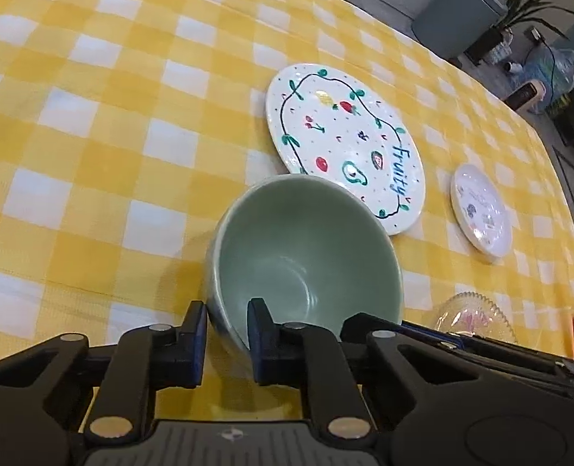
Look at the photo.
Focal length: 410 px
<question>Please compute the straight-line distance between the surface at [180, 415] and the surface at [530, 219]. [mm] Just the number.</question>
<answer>454</answer>
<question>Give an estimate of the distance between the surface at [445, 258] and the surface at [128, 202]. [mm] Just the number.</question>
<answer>246</answer>
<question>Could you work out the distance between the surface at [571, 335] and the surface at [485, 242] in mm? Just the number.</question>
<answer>216</answer>
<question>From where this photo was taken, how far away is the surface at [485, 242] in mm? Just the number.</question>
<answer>354</answer>
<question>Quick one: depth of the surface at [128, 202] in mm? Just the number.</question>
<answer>197</answer>
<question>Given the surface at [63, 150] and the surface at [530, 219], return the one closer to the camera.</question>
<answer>surface at [63, 150]</answer>
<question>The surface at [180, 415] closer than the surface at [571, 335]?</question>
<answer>yes</answer>
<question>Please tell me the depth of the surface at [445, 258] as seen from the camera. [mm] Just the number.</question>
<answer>316</answer>
